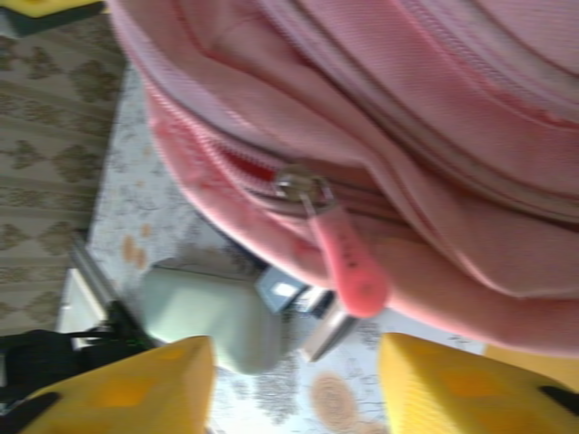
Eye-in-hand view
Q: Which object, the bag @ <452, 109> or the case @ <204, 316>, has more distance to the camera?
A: The case.
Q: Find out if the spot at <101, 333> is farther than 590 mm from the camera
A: No.
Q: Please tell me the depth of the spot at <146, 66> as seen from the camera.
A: 103 mm.
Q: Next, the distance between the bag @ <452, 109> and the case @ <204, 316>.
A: 243 mm.
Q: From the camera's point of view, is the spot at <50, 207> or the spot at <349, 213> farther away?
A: The spot at <50, 207>.
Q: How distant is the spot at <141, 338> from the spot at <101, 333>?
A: 47 mm.
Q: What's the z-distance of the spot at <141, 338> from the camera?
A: 440 mm.
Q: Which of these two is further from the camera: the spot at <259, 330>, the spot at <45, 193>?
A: The spot at <45, 193>.
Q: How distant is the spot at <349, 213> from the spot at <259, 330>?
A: 178 mm.
